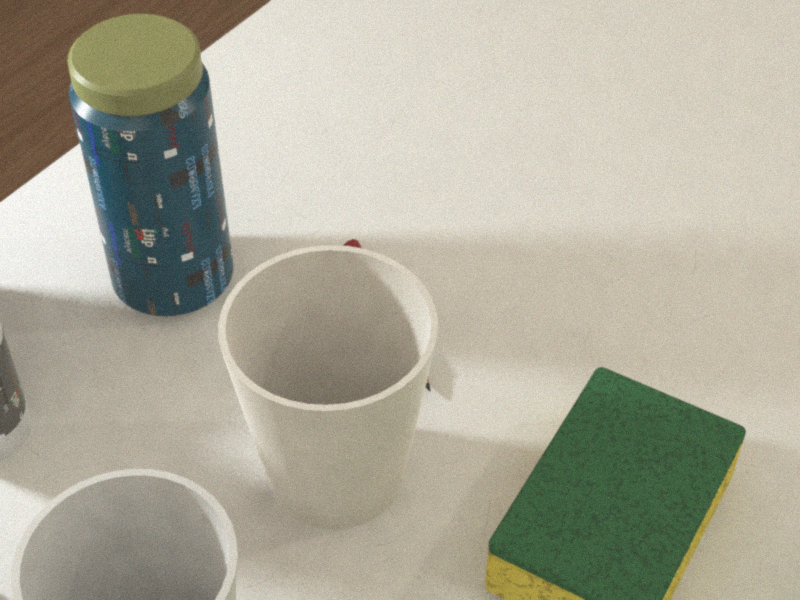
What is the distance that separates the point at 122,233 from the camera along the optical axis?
0.667 metres

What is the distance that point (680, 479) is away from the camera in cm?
60.1

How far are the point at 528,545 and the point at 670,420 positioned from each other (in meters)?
0.095

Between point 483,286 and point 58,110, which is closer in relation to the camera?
point 483,286

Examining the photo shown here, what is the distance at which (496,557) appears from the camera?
1.912 feet

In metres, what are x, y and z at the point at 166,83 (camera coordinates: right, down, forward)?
(-0.103, -0.095, 0.607)

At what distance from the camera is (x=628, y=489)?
1.961ft

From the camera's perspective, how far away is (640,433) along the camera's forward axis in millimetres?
618

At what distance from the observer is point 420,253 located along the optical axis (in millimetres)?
746

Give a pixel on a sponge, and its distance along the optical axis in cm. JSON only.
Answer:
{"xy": [615, 498], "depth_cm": 59.4}

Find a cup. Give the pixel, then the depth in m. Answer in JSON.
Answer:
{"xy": [330, 356], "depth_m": 0.639}

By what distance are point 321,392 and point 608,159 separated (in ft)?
0.811

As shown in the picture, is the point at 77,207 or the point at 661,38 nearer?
the point at 77,207

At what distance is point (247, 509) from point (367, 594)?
0.234 ft

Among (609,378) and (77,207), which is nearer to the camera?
(609,378)

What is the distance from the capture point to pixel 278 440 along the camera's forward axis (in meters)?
0.571

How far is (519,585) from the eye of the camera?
58.7 centimetres

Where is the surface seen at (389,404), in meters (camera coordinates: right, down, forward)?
(-0.004, 0.042, 0.552)

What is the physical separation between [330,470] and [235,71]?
0.351 metres
